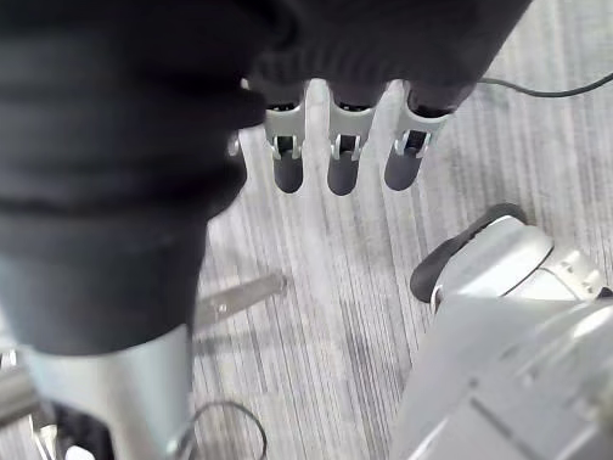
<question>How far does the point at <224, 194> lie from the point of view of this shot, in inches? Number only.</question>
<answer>2.4</answer>
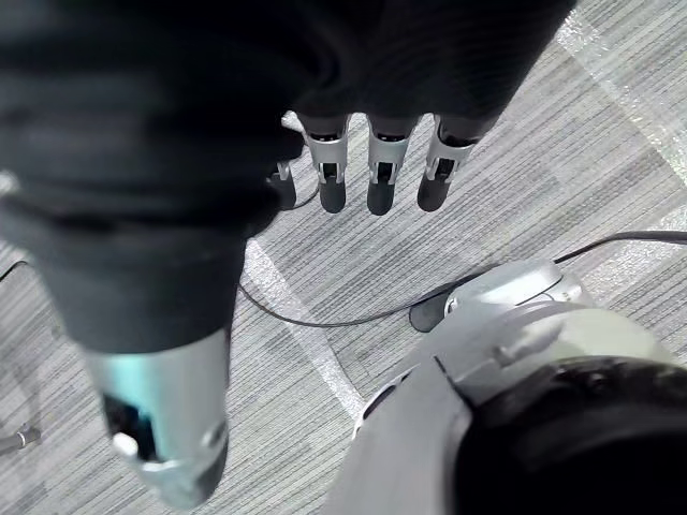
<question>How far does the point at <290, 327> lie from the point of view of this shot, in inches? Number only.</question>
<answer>25.4</answer>
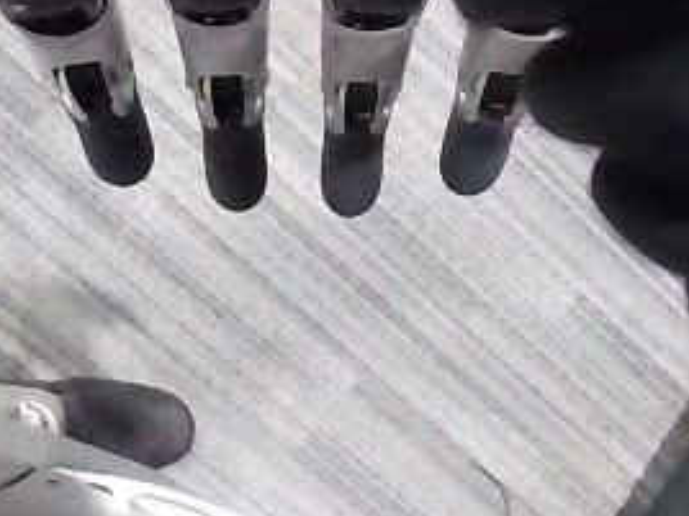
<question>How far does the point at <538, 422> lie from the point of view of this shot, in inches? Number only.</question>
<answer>25.5</answer>
